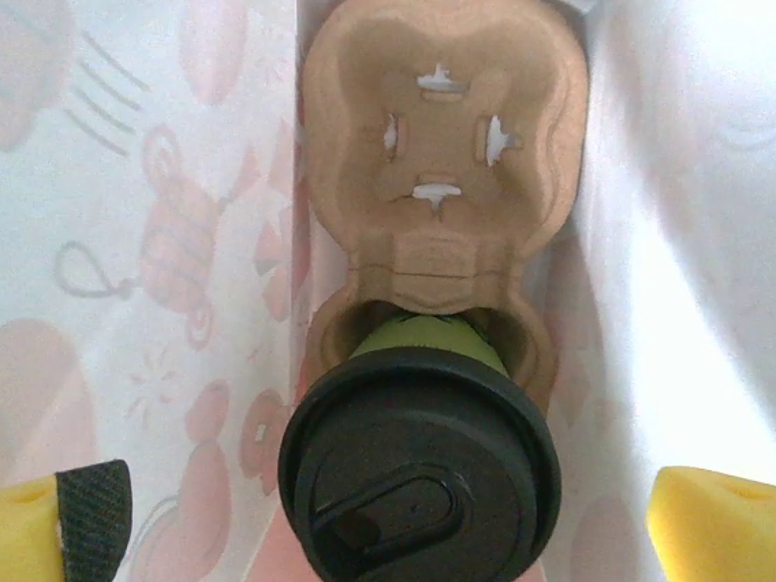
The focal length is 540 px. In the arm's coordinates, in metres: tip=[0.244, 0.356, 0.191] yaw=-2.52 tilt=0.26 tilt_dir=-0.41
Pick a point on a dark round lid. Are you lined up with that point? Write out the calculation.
Dark round lid: pixel (420, 474)
Where the gripper would land: (411, 364)
Error right in the picture: about 0.003 m
Error up in the picture: about -0.028 m
Picture right, in the arm's axes = (cos(yaw), sin(yaw)) = (cos(-2.52), sin(-2.52)) = (-0.813, -0.582)
Picture up, in the arm's axes = (-sin(yaw), cos(yaw)) = (0.582, -0.813)
Move = error right * picture right + error up * picture up = 0.003 * (-0.813, -0.582) + (-0.028) * (0.582, -0.813) = (-0.019, 0.021) m
Goal = tip + move = (0.244, 0.356) + (-0.019, 0.021) = (0.225, 0.377) m
Length of the move = sqrt((-0.019)^2 + 0.021^2) = 0.028 m
Lined up (within 0.02 m)? 0.028 >= 0.02, so no
